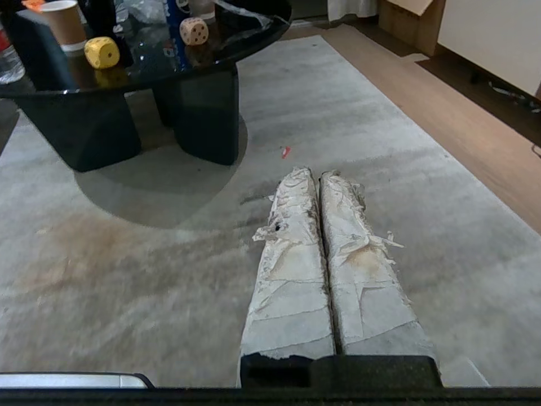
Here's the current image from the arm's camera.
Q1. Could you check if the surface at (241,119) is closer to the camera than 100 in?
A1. yep

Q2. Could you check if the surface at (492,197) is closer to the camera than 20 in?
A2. nope

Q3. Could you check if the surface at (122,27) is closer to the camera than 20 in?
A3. nope

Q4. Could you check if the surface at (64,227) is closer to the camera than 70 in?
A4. yep

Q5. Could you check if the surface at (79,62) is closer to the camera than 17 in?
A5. nope

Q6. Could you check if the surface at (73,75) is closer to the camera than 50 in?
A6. yep

